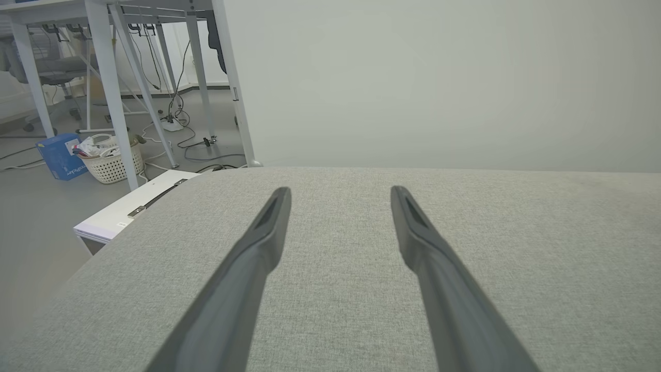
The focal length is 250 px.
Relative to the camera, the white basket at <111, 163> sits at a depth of 116.2 cm.
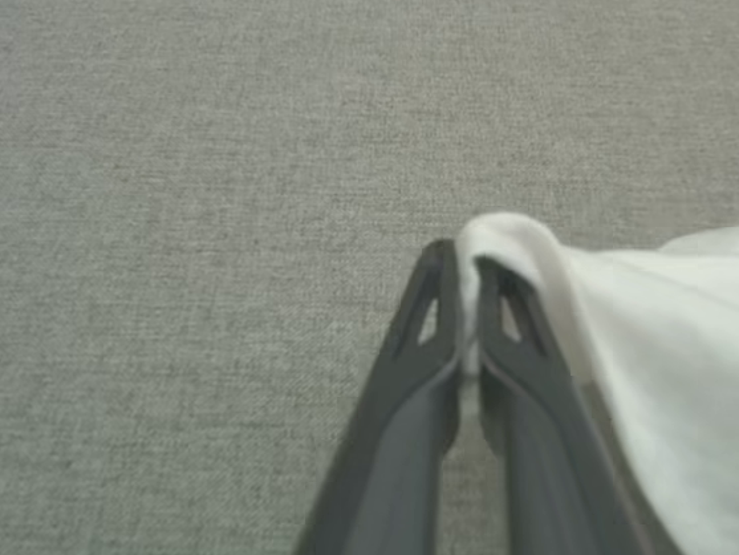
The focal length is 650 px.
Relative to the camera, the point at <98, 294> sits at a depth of 16.2 cm.
